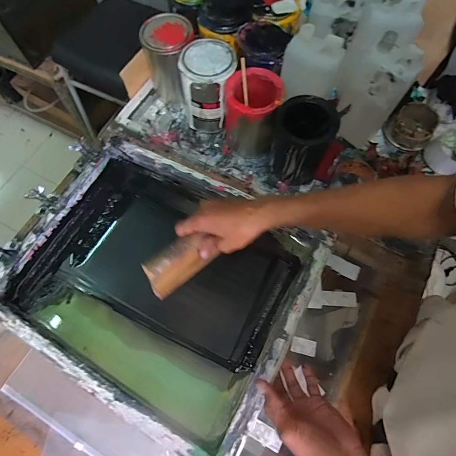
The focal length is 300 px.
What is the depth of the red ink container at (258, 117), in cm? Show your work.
Edges: (254, 67), (254, 157)
Real size ~ 19.1 cm
Size in pixels = 157 - 67 = 90 px
Depth = focal length * real size / size in pixels = 300 * 19.1 / 90 = 63.7 cm
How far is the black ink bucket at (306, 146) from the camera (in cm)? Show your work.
Edges: (305, 95), (305, 185)
Real size ~ 17.9 cm
Size in pixels = 185 - 95 = 90 px
Depth = focal length * real size / size in pixels = 300 * 17.9 / 90 = 59.7 cm
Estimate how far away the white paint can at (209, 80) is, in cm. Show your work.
Edges: (214, 39), (192, 129)
Real size ~ 20.2 cm
Size in pixels = sqrt((214 - 192)**2 + (129 - 39)**2) = 93 px
Depth = focal length * real size / size in pixels = 300 * 20.2 / 93 = 65.2 cm
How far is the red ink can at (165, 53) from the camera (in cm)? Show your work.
Edges: (176, 13), (161, 101)
Real size ~ 20.1 cm
Size in pixels = sqrt((176 - 161)**2 + (101 - 13)**2) = 89 px
Depth = focal length * real size / size in pixels = 300 * 20.1 / 89 = 67.8 cm
